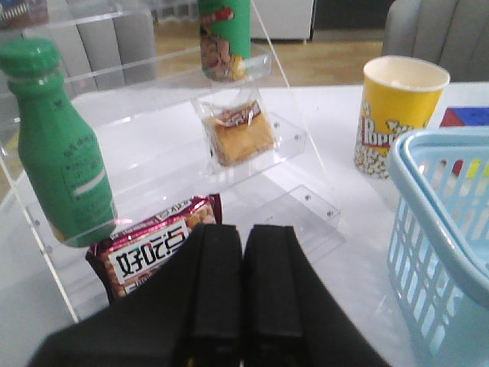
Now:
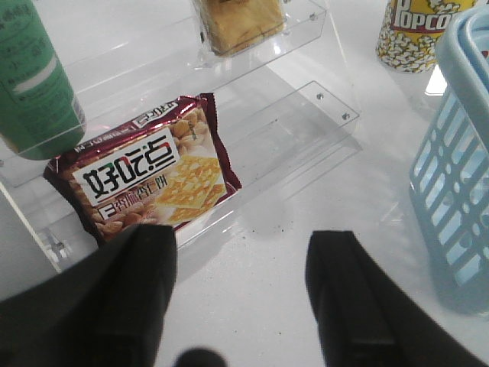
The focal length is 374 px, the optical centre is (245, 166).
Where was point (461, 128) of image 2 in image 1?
[412, 221]
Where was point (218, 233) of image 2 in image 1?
hidden
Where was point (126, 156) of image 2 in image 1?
[150, 242]
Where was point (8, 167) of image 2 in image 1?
[55, 253]
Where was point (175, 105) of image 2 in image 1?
[189, 202]
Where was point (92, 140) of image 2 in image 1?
[124, 230]
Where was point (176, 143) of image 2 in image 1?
[189, 232]
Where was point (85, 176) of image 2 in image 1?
[117, 258]
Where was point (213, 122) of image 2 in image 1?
[219, 216]
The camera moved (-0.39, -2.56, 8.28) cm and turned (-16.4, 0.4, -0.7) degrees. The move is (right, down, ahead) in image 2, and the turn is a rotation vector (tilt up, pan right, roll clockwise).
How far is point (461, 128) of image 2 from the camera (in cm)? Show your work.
Match in image 1: (412, 221)
Lens distortion: small
Corrected for the turn = (412, 221) rotated by (16.4, -0.4, 0.7) degrees = (409, 115)
Parallax in x = 409 - 461 = -52 px
Pixels from centre = 409 - 245 = 164 px
Depth = (focal length · move right - pixels from centre · move ahead) / parallax = (374 · (-0.39) - 164 · 8.28) / (-52) = (-145.86 - 1357.92) / (-52) = -1503.78 / (-52) = 28.9 cm
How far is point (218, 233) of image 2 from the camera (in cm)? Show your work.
Match in image 1: hidden, so can't triangulate
Depth ≈ 38.3 cm
